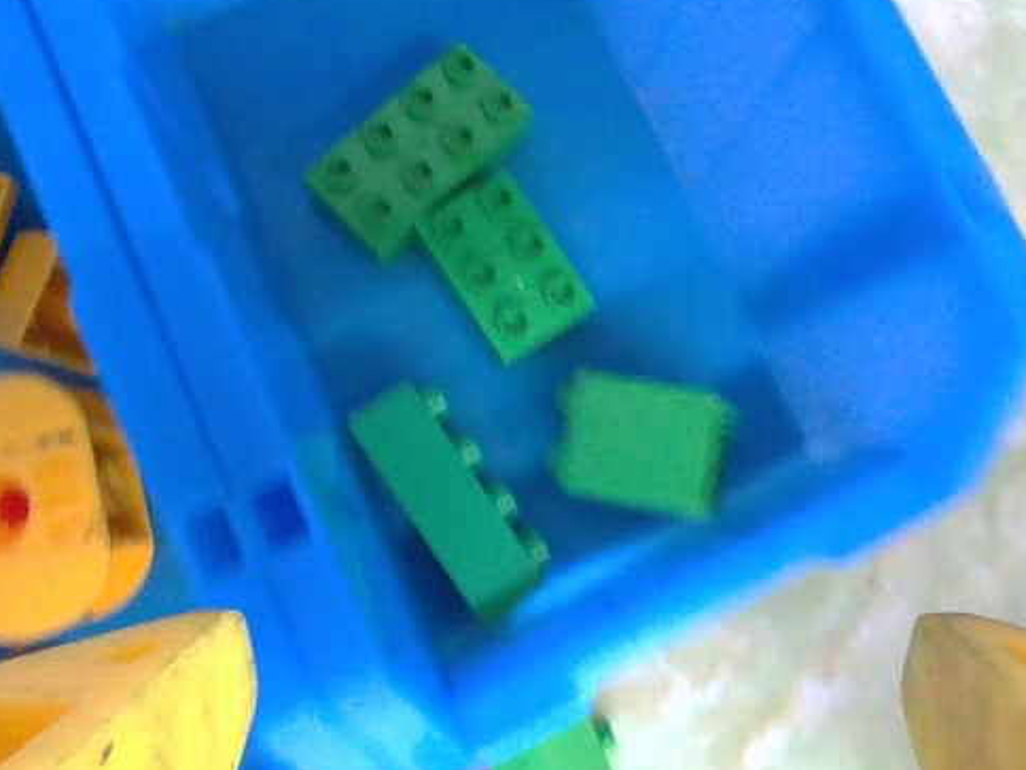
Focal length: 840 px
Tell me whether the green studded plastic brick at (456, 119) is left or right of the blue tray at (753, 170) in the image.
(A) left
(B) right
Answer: A
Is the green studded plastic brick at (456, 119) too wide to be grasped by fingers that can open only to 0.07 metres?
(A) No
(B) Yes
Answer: A
